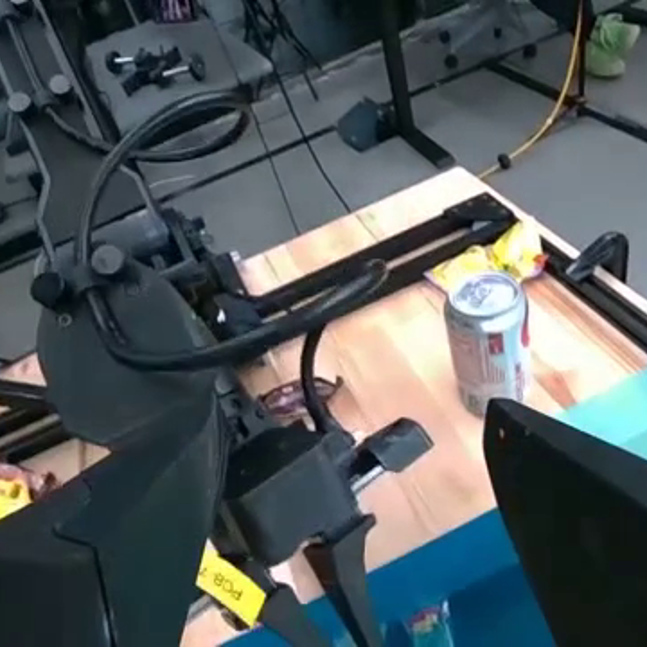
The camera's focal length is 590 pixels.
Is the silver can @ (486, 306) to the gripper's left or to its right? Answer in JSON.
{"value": "right"}

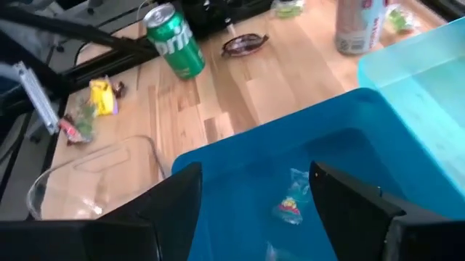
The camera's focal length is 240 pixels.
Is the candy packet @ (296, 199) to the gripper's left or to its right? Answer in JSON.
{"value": "right"}

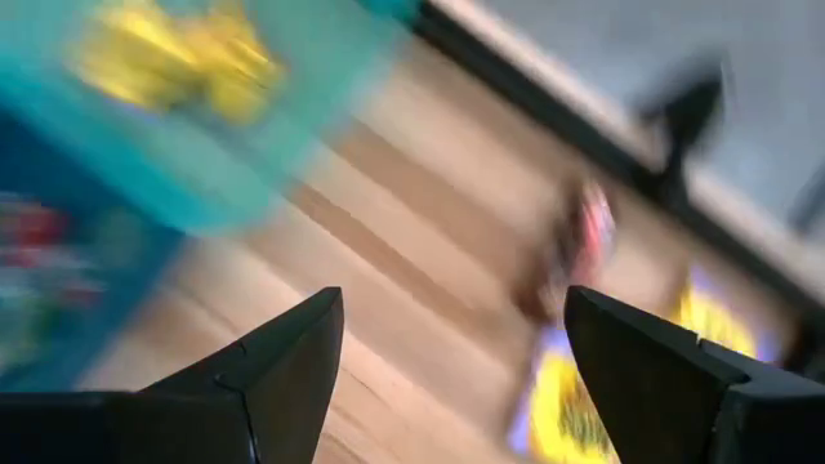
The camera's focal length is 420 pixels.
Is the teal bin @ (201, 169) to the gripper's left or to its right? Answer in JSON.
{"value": "left"}

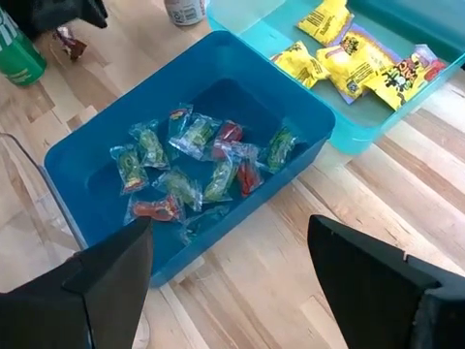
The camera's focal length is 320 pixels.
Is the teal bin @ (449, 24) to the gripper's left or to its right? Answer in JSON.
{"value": "right"}

